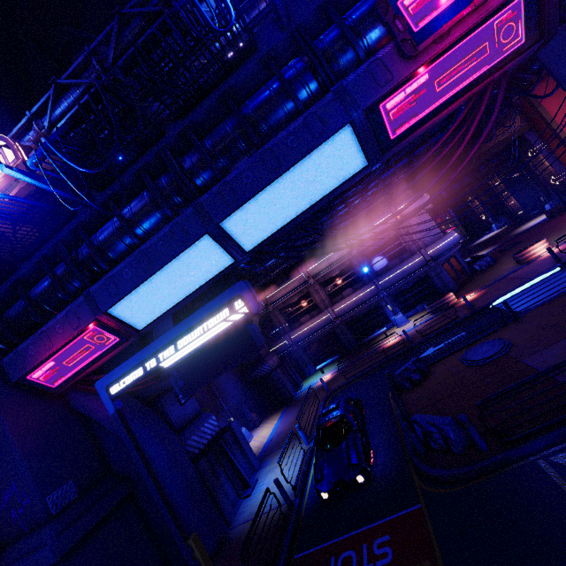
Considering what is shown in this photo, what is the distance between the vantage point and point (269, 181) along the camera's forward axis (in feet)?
26.2

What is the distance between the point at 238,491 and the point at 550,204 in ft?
140

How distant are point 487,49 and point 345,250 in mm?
19828

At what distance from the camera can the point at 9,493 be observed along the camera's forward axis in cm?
984

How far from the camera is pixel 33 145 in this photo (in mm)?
15578

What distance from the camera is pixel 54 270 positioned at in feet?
34.0

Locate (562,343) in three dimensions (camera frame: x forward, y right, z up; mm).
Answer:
(10000, 9859, -2141)

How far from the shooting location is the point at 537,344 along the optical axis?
10812 millimetres

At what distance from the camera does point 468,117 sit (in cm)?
1784

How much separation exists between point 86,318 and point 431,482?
11.9m

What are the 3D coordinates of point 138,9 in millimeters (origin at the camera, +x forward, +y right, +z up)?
(13852, -7077, 13397)

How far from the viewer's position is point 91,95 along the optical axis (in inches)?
255

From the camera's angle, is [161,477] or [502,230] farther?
[502,230]

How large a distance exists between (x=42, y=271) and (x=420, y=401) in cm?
1595

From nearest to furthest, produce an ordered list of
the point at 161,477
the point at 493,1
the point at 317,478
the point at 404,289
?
the point at 493,1 < the point at 317,478 < the point at 161,477 < the point at 404,289

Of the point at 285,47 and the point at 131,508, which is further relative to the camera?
the point at 131,508

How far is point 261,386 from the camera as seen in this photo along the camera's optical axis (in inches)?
972

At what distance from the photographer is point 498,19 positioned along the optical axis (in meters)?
6.79

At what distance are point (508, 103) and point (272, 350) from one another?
1102 inches

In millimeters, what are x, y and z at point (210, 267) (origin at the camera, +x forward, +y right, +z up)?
(9344, -2409, 511)

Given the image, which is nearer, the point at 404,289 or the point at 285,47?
the point at 285,47

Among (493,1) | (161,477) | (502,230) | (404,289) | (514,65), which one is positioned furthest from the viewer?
(502,230)

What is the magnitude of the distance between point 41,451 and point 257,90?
1457 cm
